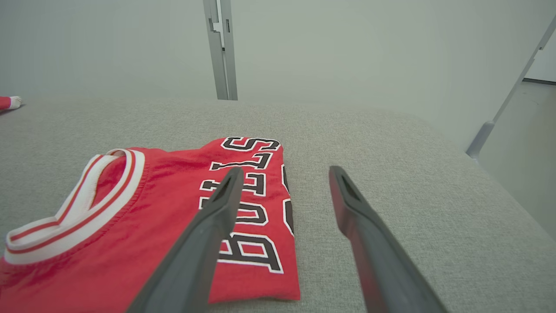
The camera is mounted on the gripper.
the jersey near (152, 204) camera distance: 19.3 cm
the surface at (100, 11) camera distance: 65.2 cm
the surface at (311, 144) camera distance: 33.1 cm
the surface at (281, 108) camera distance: 44.9 cm
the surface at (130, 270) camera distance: 15.3 cm
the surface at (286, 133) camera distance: 35.3 cm
